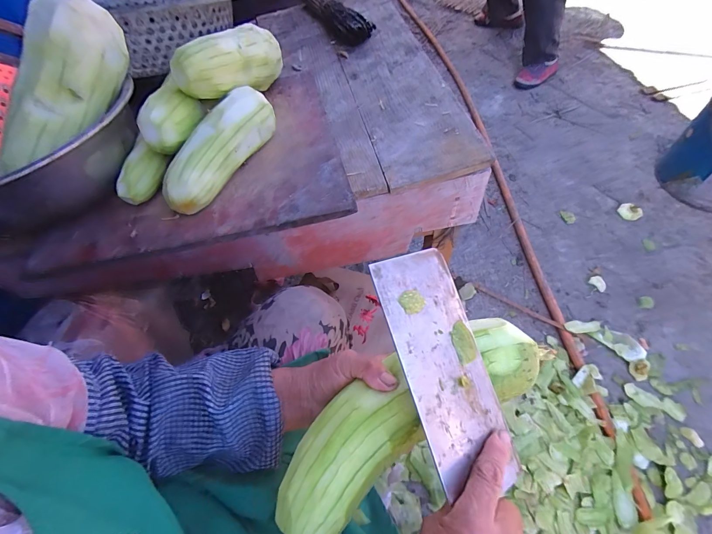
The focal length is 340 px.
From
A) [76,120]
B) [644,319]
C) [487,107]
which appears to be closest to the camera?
[76,120]

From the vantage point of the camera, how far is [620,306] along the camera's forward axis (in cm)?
89.5

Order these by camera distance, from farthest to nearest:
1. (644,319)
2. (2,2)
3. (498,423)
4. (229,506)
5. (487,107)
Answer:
1. (487,107)
2. (644,319)
3. (2,2)
4. (229,506)
5. (498,423)

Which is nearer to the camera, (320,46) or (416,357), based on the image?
(416,357)

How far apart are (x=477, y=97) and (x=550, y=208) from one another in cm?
66.5

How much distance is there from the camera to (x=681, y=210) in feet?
3.47

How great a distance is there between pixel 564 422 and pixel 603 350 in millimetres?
221

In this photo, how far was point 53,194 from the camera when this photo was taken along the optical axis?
0.39m

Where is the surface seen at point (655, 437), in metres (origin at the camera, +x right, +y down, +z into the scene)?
(0.630, 0.359, 0.722)

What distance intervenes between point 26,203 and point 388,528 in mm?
562

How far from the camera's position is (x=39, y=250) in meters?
0.42

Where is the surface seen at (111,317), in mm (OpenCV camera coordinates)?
(-417, 87, 585)

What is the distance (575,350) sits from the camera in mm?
827

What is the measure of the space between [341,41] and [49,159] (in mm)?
595

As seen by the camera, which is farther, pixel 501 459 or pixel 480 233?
pixel 480 233

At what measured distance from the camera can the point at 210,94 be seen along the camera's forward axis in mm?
460

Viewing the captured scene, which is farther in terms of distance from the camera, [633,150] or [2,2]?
[633,150]

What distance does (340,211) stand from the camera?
1.396 ft

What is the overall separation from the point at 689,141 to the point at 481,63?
3.124 feet

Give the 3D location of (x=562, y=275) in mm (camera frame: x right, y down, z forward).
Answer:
(572, 22, 953)

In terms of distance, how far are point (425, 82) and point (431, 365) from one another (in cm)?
52.3

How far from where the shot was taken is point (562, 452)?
697mm

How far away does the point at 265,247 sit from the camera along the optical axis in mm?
527
